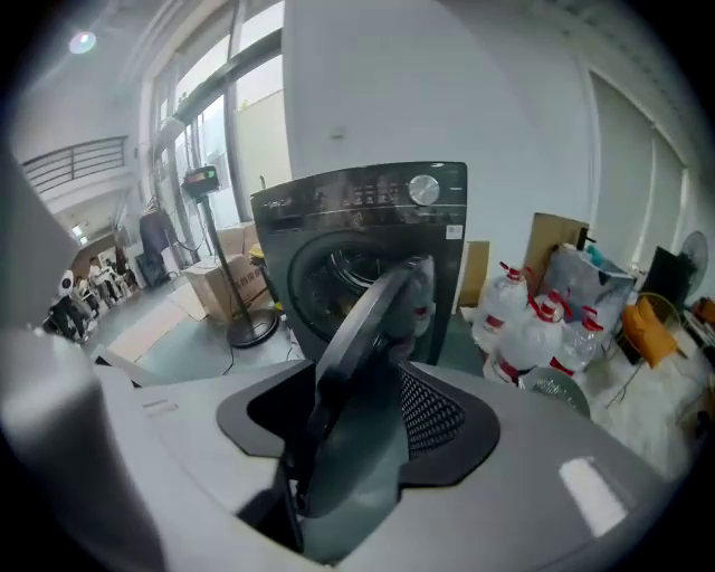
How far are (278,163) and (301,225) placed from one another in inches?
52.99

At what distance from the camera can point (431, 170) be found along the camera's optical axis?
0.30m

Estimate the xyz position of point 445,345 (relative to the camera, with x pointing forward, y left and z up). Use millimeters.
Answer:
(875, -494, -368)

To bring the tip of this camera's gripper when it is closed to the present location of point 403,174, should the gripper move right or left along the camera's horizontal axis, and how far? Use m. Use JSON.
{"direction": "right", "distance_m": 0.101}

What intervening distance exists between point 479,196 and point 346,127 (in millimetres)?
927

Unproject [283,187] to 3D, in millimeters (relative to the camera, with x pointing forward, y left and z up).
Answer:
(385, 197, 246)

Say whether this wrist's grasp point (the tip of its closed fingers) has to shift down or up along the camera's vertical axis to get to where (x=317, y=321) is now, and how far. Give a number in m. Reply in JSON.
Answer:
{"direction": "down", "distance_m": 0.098}

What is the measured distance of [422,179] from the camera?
305 mm

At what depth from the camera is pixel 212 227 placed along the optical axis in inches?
30.11

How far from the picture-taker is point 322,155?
0.95m

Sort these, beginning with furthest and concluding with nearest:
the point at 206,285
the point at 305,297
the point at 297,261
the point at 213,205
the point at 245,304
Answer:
the point at 213,205, the point at 245,304, the point at 206,285, the point at 305,297, the point at 297,261

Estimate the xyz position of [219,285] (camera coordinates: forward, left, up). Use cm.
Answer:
(100.3, 99.2, -2.6)

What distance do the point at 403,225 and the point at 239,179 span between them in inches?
78.05

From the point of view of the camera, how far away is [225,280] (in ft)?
3.41

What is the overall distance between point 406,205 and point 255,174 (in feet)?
5.80

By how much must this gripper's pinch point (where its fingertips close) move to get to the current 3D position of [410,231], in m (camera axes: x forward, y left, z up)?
(0.266, -0.126, 0.168)

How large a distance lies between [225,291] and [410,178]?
134.2 cm

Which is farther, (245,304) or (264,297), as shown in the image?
(264,297)

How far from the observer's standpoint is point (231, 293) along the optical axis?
1099mm

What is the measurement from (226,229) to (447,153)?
1750 millimetres

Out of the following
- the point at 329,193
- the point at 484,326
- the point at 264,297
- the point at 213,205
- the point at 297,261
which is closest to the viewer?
the point at 329,193

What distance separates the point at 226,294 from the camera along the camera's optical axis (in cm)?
105.7

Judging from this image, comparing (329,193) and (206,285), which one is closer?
(329,193)

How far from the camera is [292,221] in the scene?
1.393 feet

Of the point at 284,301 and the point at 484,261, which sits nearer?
the point at 284,301

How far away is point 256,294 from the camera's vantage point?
1.34 meters

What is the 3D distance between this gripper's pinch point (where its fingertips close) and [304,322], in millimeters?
565
